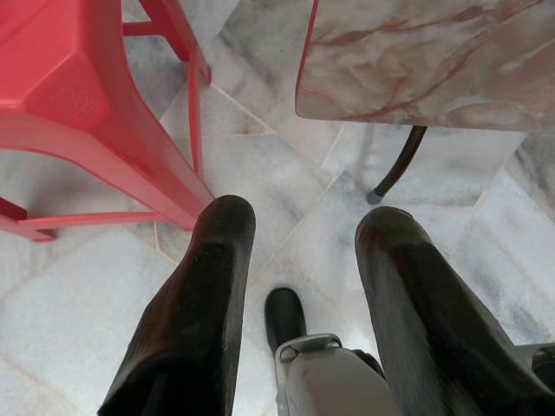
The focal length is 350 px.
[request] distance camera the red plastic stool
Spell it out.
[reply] Twenty-three centimetres
